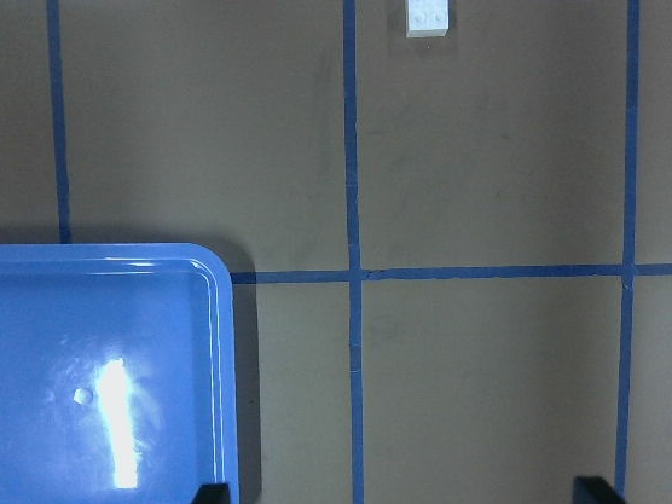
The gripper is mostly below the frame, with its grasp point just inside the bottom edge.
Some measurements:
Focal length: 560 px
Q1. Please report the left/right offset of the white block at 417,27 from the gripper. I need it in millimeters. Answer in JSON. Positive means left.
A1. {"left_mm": -35}

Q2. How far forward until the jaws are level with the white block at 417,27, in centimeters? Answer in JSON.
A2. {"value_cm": 31.3}

